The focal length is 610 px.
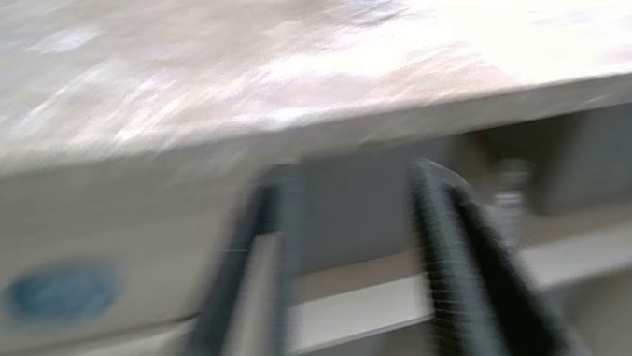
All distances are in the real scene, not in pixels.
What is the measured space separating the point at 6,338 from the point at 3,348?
1.9cm

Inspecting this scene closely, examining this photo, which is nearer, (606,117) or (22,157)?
(22,157)

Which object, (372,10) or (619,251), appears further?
(619,251)

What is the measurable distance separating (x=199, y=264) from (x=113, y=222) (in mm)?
119

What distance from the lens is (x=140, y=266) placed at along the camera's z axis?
1.869 feet

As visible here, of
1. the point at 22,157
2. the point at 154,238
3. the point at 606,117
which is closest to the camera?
the point at 22,157

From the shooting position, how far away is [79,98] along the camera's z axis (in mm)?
443

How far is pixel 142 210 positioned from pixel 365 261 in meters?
0.467

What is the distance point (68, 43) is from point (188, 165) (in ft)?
0.515

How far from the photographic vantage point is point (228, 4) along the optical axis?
566mm

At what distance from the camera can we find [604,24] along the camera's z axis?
59.1 cm

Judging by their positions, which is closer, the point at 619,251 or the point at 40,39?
the point at 40,39

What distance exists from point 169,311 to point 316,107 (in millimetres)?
311

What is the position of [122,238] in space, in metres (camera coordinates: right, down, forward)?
(-0.169, 0.053, 0.526)

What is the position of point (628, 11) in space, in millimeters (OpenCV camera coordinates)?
(310, -164, 613)

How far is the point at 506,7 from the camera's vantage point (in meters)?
0.604

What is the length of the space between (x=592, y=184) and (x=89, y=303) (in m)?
0.770

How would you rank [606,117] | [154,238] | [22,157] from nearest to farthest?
[22,157]
[154,238]
[606,117]

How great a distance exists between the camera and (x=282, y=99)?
466mm

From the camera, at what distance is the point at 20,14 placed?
52.4 cm

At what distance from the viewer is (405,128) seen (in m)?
0.497

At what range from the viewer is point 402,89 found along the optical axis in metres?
0.490

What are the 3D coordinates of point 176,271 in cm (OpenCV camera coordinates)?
(-13.8, 9.3, 59.5)
